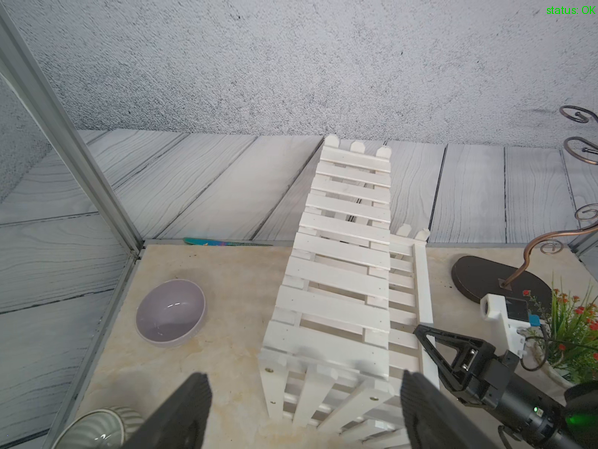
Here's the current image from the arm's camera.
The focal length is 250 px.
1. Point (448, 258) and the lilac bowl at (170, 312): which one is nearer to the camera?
Of point (448, 258) and the lilac bowl at (170, 312), the lower depth value goes to the lilac bowl at (170, 312).
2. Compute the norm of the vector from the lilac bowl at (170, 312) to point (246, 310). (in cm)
The lilac bowl at (170, 312) and point (246, 310) sit about 14.2 cm from each other.
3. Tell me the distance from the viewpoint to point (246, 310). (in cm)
Point (246, 310) has a depth from the camera of 49.7 cm.
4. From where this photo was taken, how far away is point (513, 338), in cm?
The distance between the lens and point (513, 338) is 36.8 cm.
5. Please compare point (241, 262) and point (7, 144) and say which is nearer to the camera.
Comparing how far point (241, 262) and point (7, 144) are from the camera, the nearer is point (7, 144).
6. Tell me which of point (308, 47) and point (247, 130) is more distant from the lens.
Between point (308, 47) and point (247, 130), the object deeper in the scene is point (247, 130).
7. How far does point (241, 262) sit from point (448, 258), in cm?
The distance of point (448, 258) from point (241, 262) is about 50.3 cm.
